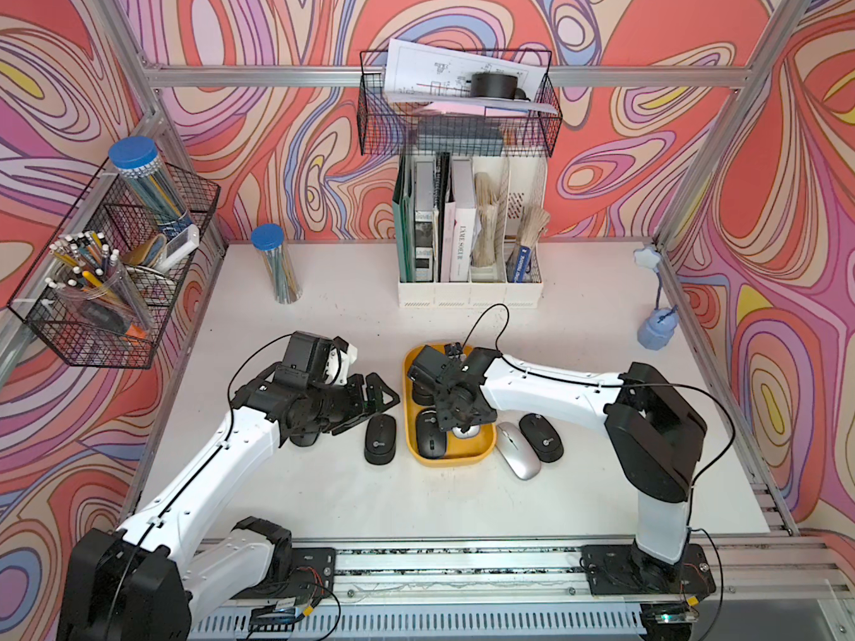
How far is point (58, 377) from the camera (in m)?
0.72
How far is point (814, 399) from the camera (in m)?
0.79
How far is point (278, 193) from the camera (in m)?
1.15
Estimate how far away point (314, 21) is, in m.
0.86
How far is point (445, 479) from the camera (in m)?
0.85
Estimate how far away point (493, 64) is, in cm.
87.5
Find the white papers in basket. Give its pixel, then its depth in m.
(412, 69), 0.868 m
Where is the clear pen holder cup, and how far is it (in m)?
(84, 266), 0.610 m
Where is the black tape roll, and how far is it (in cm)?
(484, 85), 84.2 cm
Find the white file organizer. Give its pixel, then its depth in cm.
(470, 230), 96.4 cm
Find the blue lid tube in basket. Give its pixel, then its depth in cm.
(137, 160), 70.4 cm
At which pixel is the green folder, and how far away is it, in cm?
(404, 208), 88.5 cm
